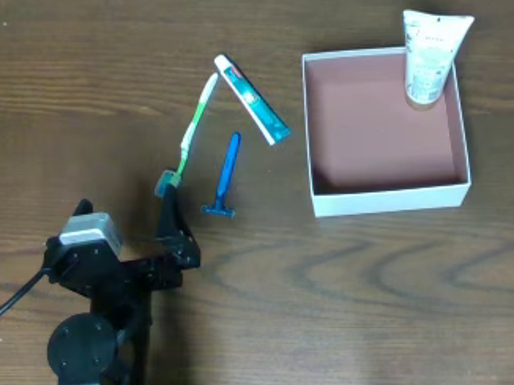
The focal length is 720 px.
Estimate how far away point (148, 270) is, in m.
0.69
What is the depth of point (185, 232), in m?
0.75
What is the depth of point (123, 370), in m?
0.63
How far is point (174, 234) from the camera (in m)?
0.69
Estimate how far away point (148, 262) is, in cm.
69.4
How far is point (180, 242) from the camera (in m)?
0.70
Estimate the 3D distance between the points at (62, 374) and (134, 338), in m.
0.10
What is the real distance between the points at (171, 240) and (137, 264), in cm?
3.8
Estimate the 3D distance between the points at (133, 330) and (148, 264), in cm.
6.3
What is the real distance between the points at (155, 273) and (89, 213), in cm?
12.2
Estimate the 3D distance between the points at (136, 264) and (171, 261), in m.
0.05
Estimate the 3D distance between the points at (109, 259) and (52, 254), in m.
0.06
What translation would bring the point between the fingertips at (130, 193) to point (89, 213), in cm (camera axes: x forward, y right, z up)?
0.3, -4.4, -2.2
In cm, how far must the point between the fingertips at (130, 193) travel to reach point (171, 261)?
8.9
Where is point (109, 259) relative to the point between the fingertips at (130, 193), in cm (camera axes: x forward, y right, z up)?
-6.5, -0.1, -6.1
